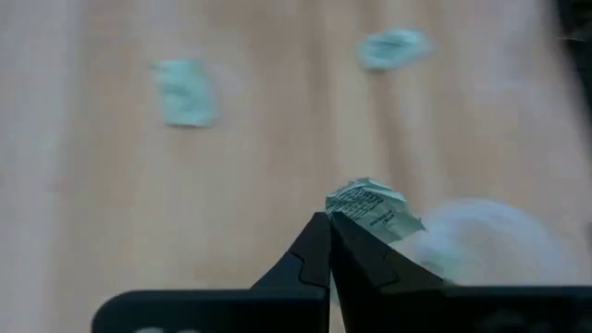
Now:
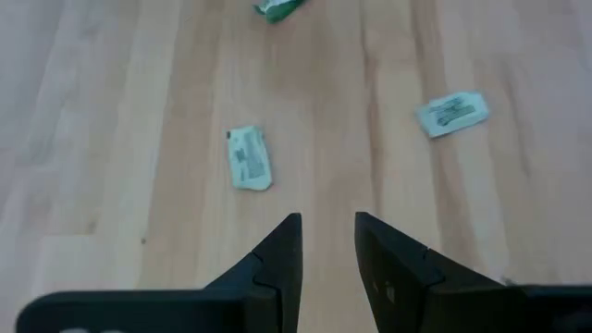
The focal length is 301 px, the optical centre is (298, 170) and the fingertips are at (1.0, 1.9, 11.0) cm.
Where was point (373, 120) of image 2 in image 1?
[317, 54]
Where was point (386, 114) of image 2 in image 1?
[330, 47]
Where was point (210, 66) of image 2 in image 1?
out of view
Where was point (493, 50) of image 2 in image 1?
out of view
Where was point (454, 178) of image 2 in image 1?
[397, 110]
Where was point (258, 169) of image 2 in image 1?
[196, 105]
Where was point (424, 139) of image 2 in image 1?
[368, 72]
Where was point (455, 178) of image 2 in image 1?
[398, 111]
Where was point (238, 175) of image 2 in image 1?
[171, 110]
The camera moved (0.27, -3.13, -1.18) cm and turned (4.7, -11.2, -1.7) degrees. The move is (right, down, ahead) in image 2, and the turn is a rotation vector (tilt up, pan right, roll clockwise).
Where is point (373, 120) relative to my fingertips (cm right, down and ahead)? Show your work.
In image 1: (317, 54)
Lens distortion: small
Corrected for the turn = (317, 54) rotated by (-4.7, 11.2, 1.7) degrees = (379, 80)
Shift in y = 80 - 120 = -40 px
Pixels from centre = 80 - 170 = -90 px
Depth = (focal length × move down - pixels from centre × move ahead) / shift = (301 × (-3.13) - (-90) × (-1.18)) / (-40) = (-942.13 - 106.2) / (-40) = -1048.33 / (-40) = 26.2 cm
Right of the camera = (x - centre x) × depth / focal length = (373 - 298) × 26.2 / 301 = 6.5 cm
Down from the camera = (y - centre y) × depth / focal length = (120 - 170) × 26.2 / 301 = -4.4 cm
From the fingertips = (right, down, depth) - fingertips = (6.5, -4.4, 26.2) - (1.0, 1.9, 11.0) = (5.5, -6.3, 15.2) cm
Would the fingertips close on that exact spot? no
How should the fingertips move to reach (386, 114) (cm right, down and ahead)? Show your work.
In image 1: (330, 47)
Lens distortion: small
Corrected for the turn = (330, 47) rotated by (-4.7, 11.2, 1.7) degrees = (393, 72)
Shift in y = 72 - 114 = -42 px
Pixels from centre = 72 - 170 = -98 px
Depth = (focal length × move down - pixels from centre × move ahead) / shift = (301 × (-3.13) - (-98) × (-1.18)) / (-42) = (-942.13 - 115.64) / (-42) = -1057.77 / (-42) = 25.2 cm
Right of the camera = (x - centre x) × depth / focal length = (386 - 298) × 25.2 / 301 = 7.4 cm
Down from the camera = (y - centre y) × depth / focal length = (114 - 170) × 25.2 / 301 = -4.7 cm
From the fingertips = (right, down, depth) - fingertips = (7.4, -4.7, 25.2) - (1.0, 1.9, 11.0) = (6.4, -6.6, 14.2) cm
Would the fingertips close on that exact spot? no
